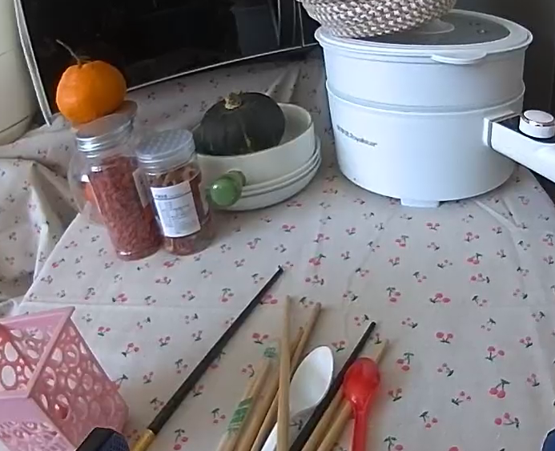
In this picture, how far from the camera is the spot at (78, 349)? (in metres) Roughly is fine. 0.30 metres
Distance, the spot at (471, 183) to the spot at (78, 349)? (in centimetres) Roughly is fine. 40 centimetres
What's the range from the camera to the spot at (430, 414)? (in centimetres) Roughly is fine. 31 centimetres
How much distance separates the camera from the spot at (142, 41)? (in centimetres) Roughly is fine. 62 centimetres
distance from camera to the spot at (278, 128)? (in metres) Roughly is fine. 0.56 metres
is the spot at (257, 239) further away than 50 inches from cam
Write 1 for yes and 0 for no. 0
